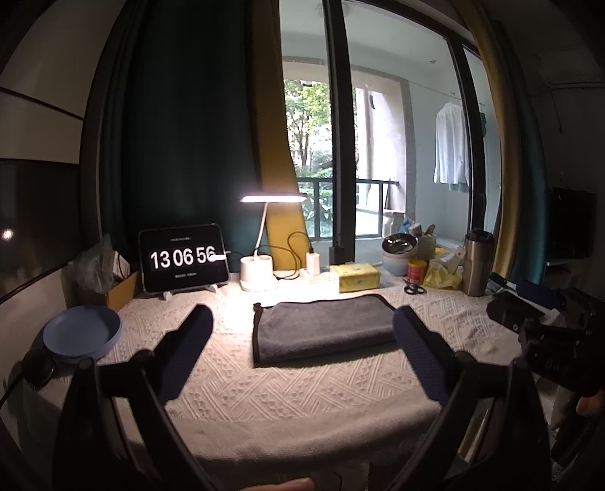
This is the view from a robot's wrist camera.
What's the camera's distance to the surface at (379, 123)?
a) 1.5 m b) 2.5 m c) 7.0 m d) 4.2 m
b
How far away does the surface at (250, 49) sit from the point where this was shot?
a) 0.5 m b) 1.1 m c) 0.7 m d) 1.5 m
a
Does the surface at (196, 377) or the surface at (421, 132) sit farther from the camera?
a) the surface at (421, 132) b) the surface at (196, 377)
a
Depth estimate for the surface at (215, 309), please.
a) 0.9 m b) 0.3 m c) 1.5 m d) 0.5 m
d
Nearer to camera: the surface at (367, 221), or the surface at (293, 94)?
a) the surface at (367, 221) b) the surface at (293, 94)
b
